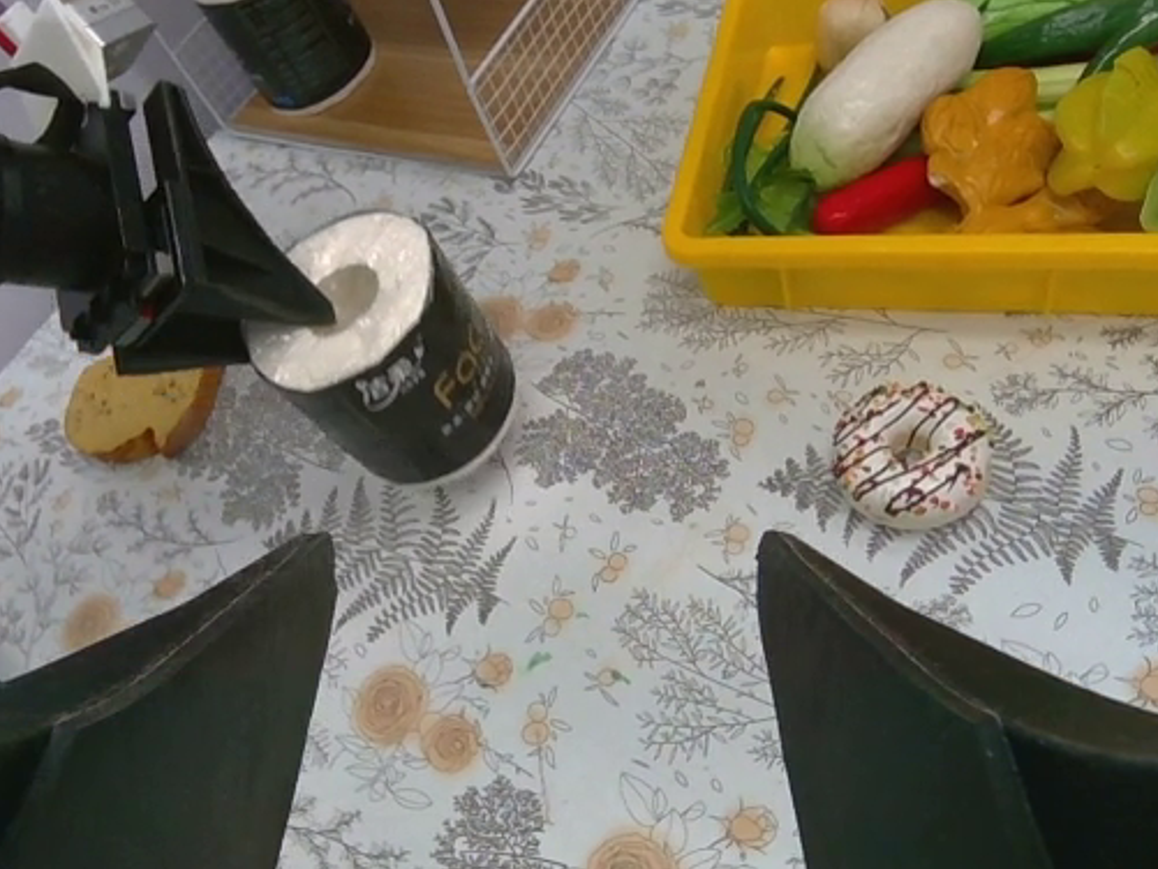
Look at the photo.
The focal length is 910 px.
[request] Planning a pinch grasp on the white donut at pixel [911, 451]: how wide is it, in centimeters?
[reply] 6.5 centimeters
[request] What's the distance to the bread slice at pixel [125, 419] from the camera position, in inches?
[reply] 23.1 inches
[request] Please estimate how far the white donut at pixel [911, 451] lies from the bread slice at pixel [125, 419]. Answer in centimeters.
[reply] 47.4 centimeters
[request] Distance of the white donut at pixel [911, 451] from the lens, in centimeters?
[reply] 40.6 centimeters
